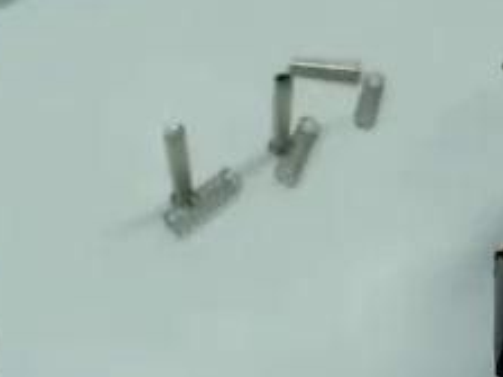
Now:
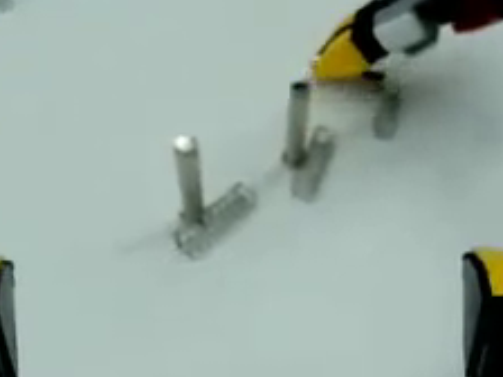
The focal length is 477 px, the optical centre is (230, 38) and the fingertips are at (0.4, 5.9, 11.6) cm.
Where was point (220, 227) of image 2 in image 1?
[208, 210]
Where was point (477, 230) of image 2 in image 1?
[454, 216]
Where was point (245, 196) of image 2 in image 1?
[232, 181]
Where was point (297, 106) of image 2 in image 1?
[282, 96]
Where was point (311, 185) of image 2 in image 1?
[294, 171]
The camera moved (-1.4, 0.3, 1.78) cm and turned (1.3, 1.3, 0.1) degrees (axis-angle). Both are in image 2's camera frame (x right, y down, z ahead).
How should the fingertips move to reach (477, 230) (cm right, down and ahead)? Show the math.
In image 1: (454, 216)
Lens distortion: too large to triangulate
Estimated depth: about 23.3 cm
Right of the camera: about 14.3 cm
Down from the camera: about 11.1 cm
From the fingertips = (right, down, depth) - fingertips = (14.3, 11.1, 23.3) - (0.4, 5.9, 11.6) = (13.9, 5.2, 11.7) cm
If I closed now, would that point be between the fingertips? no
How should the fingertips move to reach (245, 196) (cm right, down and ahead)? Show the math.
In image 1: (232, 181)
Lens distortion: small
Corrected for the turn = (232, 181) rotated by (-1.3, -1.3, -0.1) degrees = (221, 193)
Disparity in x = 221 - 245 = -24 px
Pixels from centre = 221 - 230 = -9 px
Depth = (focal length * move right - pixels from centre * move ahead) / disparity = (477 * (-1.4) - (-9) * 1.78) / (-24) = (-667.8 - (-16.02)) / (-24) = -651.78 / (-24) = 27.2 cm
Right of the camera: about 0.9 cm
Down from the camera: about 9.4 cm
From the fingertips = (right, down, depth) - fingertips = (0.9, 9.4, 27.2) - (0.4, 5.9, 11.6) = (0.5, 3.5, 15.6) cm
If I closed now, would that point be between the fingertips? no
